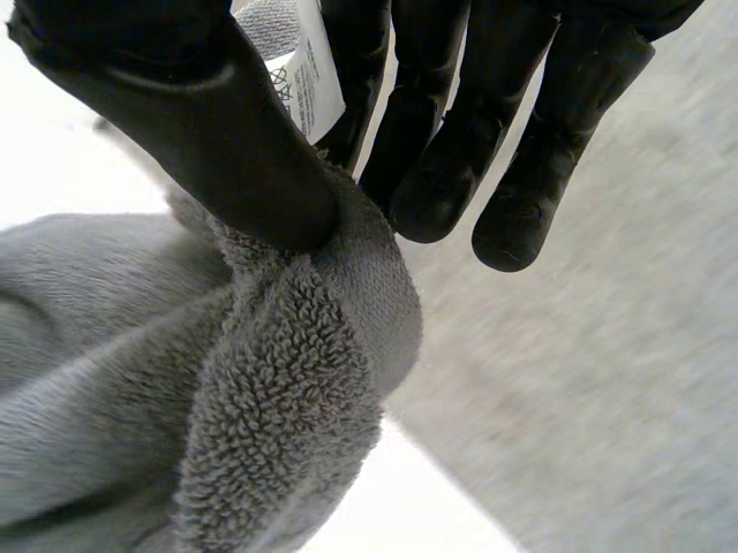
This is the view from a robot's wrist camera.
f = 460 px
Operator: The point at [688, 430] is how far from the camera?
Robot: 58.4 centimeters
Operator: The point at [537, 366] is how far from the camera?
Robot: 65.4 centimeters
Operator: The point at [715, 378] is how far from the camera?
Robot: 57.1 centimeters
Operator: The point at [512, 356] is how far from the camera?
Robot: 66.7 centimeters
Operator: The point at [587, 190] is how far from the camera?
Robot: 62.5 centimeters
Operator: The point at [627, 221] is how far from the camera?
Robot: 60.5 centimeters
